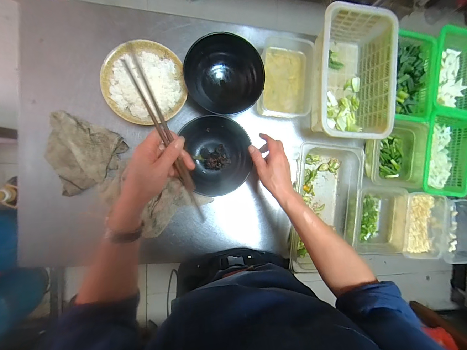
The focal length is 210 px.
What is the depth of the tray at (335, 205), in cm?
53.4
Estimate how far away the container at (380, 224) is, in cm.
55.2
